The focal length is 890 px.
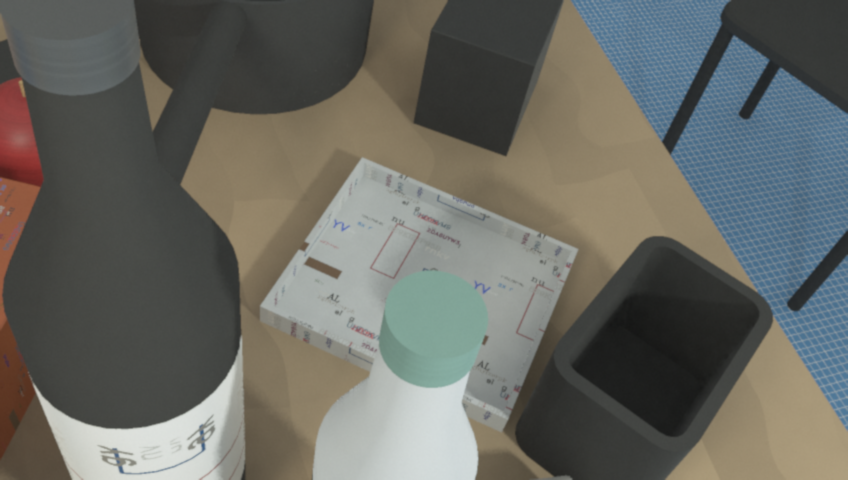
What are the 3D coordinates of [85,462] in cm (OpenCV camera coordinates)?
(-12.7, 8.3, 33.5)

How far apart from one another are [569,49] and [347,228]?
26.1 cm

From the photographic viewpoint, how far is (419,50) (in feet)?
2.226

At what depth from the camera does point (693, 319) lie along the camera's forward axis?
0.503m

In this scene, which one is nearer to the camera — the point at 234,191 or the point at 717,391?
the point at 717,391

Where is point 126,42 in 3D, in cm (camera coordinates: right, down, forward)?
(-7.1, -4.7, 21.4)

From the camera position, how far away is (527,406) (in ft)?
1.549

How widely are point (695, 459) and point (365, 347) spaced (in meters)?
0.195

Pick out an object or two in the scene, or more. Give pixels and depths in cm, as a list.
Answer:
- bottle (118, 265): 25.9 cm
- tray (404, 240): 56.1 cm

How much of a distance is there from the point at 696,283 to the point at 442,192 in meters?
0.171

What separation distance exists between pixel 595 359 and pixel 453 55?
0.211 metres

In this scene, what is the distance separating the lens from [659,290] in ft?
1.661

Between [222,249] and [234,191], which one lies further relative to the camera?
[234,191]

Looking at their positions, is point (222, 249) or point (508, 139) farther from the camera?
point (508, 139)

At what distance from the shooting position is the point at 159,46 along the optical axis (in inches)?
23.29

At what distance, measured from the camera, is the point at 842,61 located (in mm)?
1502

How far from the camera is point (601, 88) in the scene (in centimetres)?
68.2

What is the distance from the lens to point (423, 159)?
0.610 meters
